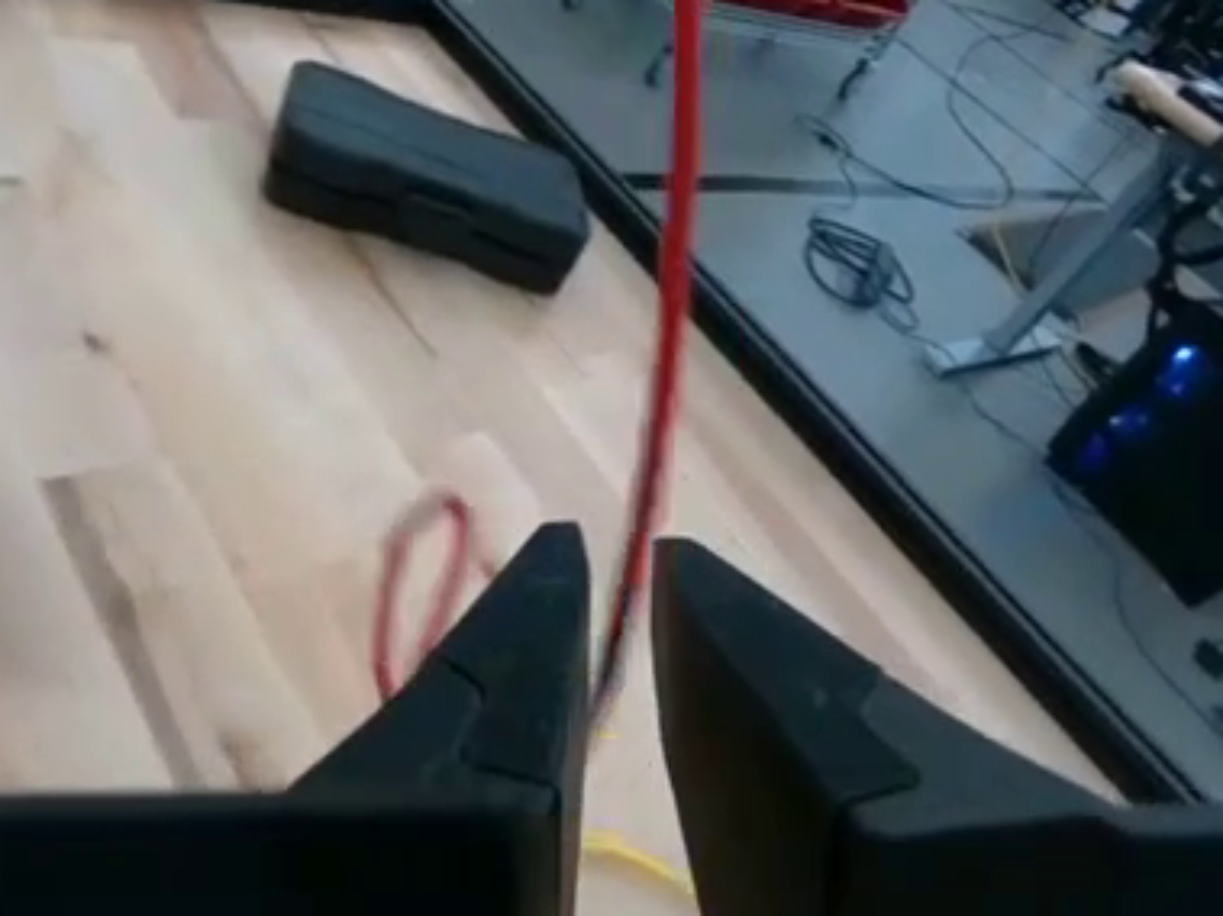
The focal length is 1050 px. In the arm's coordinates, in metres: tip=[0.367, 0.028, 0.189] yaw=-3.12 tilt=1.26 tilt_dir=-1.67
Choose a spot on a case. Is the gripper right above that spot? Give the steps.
Case: at (427, 175)
Going straight down, the gripper lands: below the image
Offset right in the image ≈ -0.001 m
Offset up in the image ≈ 0.373 m
Image right, in the arm's axes = (cos(yaw), sin(yaw)) = (cos(-3.12), sin(-3.12)) = (-1.000, -0.022)
Image up, in the arm's axes = (-sin(yaw), cos(yaw)) = (0.022, -1.000)
Move = offset right · image right + offset up · image up = -0.001 · (-1.000, -0.022) + 0.373 · (0.022, -1.000) = (0.009, -0.373) m
Target = tip + move = (0.367, 0.028) + (0.009, -0.373) = (0.376, -0.345) m
Distance to move = √(0.009² + (-0.373)²) = 0.373 m
Lined up (within 0.02 m)? 0.373 ≥ 0.02, so no
